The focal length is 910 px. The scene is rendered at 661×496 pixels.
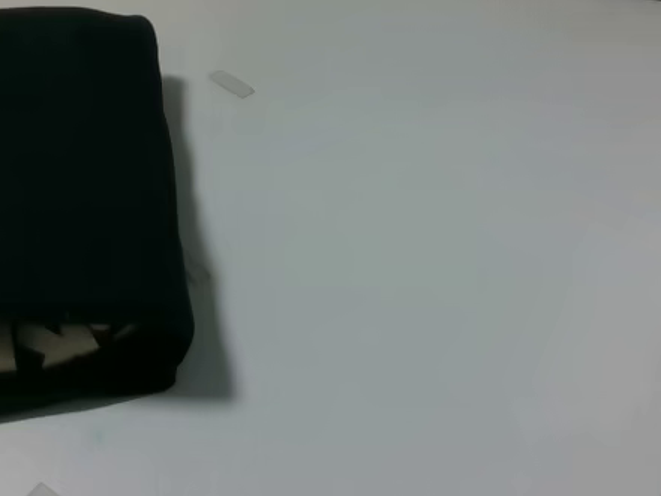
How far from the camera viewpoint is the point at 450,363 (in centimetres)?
44.7

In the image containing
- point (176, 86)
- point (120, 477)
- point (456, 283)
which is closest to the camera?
point (120, 477)

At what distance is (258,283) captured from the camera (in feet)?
1.546

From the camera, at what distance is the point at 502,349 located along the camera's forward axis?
0.455 m

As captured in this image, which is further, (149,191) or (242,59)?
(242,59)

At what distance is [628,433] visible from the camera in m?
0.428

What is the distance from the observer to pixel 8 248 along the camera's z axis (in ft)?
1.338

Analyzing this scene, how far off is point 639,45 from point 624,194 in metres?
0.151

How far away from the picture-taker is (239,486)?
39.3cm

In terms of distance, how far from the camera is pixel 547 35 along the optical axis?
2.095ft

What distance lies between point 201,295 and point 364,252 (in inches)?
3.63

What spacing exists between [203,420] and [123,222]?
101mm

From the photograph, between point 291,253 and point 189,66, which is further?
point 189,66

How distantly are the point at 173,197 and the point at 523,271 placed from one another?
0.189m

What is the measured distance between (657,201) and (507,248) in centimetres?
10.0

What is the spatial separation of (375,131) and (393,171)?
37 millimetres

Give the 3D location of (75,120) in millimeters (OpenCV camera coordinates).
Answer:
(-133, -67, 474)

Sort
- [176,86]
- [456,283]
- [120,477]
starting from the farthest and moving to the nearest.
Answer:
[176,86] > [456,283] > [120,477]

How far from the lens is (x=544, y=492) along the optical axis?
0.404 m

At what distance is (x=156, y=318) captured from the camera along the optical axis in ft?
1.310

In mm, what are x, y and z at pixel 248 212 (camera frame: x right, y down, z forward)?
(-46, -20, 505)

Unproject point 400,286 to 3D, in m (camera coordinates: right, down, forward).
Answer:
(0.037, 0.020, 0.477)

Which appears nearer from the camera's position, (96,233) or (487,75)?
(96,233)
